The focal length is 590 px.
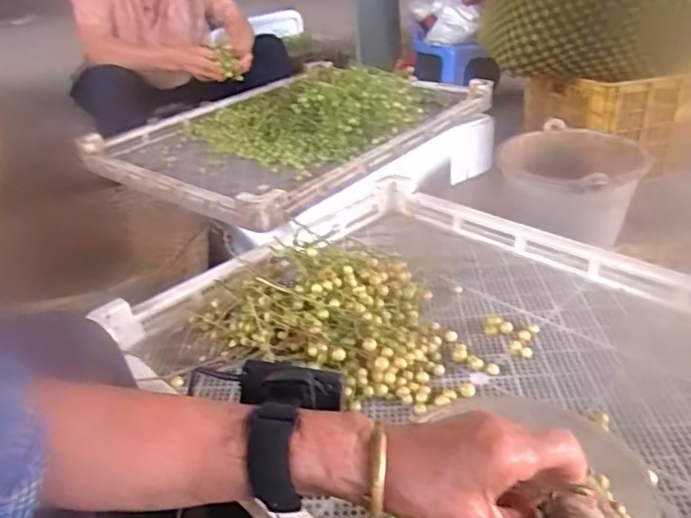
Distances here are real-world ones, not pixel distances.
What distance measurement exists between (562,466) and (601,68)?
185.5 cm

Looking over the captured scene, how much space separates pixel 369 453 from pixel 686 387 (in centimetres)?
54.6

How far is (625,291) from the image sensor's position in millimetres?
900

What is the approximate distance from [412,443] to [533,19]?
1748 mm

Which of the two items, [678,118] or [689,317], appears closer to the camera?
[689,317]

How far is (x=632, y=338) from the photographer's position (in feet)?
2.65

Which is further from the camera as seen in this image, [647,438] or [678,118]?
[678,118]

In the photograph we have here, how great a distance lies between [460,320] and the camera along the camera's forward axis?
86.3cm

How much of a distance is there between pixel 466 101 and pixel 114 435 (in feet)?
4.95

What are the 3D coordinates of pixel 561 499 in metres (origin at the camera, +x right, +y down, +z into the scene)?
(0.122, 0.136, 0.333)

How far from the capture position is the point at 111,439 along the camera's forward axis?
34.1 centimetres

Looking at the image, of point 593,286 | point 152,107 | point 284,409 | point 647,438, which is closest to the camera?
point 284,409

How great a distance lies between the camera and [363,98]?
4.687 ft

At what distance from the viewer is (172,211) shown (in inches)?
64.30

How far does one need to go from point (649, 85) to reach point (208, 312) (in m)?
1.80

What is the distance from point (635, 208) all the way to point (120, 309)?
5.664 feet

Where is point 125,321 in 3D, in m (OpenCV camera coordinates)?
(-0.308, 0.088, 0.824)

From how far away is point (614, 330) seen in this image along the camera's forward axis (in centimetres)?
82.6

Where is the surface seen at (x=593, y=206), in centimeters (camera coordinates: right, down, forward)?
(62.8, -13.3, 148.8)

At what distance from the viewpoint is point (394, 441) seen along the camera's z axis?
34.7 centimetres

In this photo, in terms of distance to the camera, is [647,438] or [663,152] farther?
[663,152]

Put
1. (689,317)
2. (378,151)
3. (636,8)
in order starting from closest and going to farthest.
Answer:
(689,317) → (378,151) → (636,8)

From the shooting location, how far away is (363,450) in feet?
1.12
